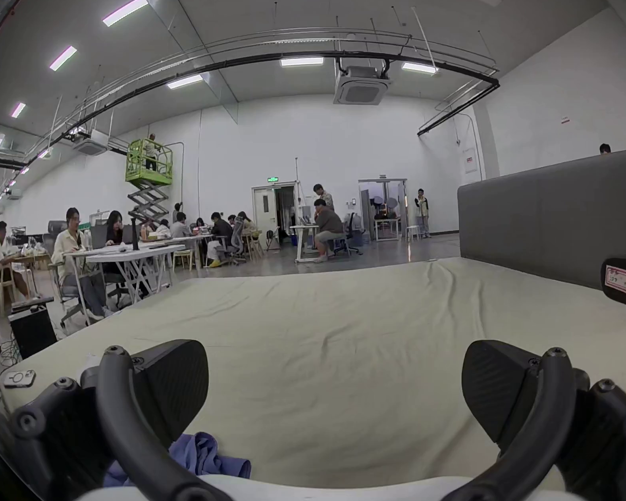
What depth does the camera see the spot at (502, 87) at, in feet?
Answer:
13.6
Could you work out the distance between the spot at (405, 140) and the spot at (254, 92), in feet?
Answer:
18.1
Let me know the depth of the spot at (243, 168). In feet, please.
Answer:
22.7
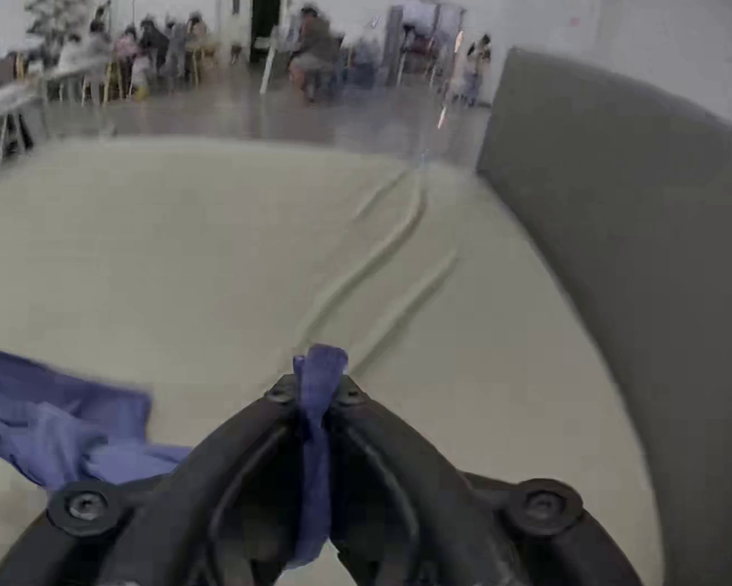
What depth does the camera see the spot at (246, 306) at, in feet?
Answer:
1.6
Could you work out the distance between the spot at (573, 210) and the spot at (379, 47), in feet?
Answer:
21.0
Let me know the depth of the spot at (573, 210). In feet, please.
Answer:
2.1
